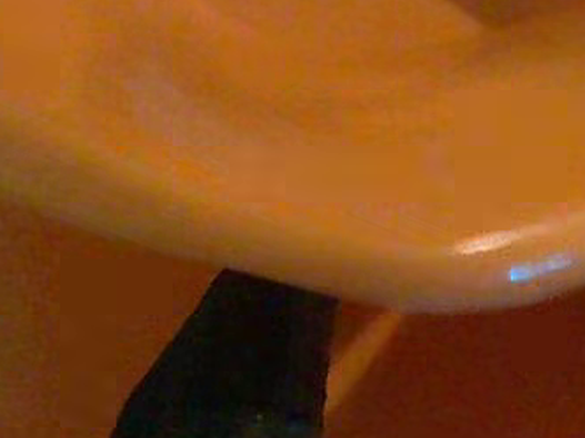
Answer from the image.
Please estimate how far the surface at x=199, y=380 lies from the surface at x=148, y=431. Give it in centimeters.
0.6cm.

Is the surface at x=194, y=326 less than 3.9cm away from where the picture was taken?
(A) No
(B) Yes
A

How far apart are the surface at x=284, y=30 and the surface at x=319, y=403 in real space, point to point?
(A) 6.8cm
(B) 24.8cm
(C) 13.0cm
(D) 47.4cm
A

distance camera the surface at x=284, y=30
(A) 22.8cm
(B) 12.0cm
B

Out of the surface at x=286, y=37 and the surface at x=148, y=431, which one is the farther away?
(A) the surface at x=148, y=431
(B) the surface at x=286, y=37
B

The surface at x=319, y=403 and the surface at x=344, y=285: which one is nearer to the camera?
(A) the surface at x=344, y=285
(B) the surface at x=319, y=403
A

